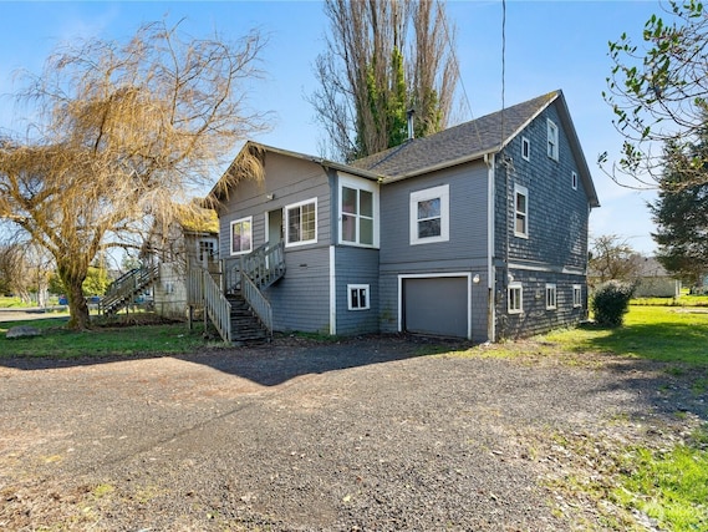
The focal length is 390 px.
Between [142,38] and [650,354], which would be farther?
[142,38]

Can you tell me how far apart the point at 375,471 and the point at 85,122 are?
12199 mm

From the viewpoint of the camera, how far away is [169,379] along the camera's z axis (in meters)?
6.77

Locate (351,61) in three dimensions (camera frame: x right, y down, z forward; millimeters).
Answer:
(-151, -13283, 25266)

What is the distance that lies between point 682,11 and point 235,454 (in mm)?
6423

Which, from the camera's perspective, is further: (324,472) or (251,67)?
(251,67)

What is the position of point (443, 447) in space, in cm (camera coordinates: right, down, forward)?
(88, 178, 380)

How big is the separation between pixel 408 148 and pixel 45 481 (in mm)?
13969

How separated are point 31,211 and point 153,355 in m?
6.46

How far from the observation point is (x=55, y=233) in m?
11.6

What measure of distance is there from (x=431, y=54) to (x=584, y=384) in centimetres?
2421

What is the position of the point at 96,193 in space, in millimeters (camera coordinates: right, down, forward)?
(-7168, -2011, 10873)

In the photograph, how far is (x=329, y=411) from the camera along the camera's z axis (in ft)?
16.2

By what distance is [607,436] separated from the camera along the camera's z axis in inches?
161

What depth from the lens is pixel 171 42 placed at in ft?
38.2

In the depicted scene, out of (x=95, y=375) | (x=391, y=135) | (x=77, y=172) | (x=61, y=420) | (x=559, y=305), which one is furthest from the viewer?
(x=391, y=135)

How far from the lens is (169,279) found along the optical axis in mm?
20693

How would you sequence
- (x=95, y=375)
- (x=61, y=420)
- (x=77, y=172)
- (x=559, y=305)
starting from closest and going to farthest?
(x=61, y=420), (x=95, y=375), (x=77, y=172), (x=559, y=305)

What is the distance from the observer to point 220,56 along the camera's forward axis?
1236 centimetres

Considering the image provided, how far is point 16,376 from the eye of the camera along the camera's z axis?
6902 mm

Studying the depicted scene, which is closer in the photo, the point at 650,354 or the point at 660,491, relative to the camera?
the point at 660,491

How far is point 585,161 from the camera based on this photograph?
15.2 meters

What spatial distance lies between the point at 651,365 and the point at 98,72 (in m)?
15.3
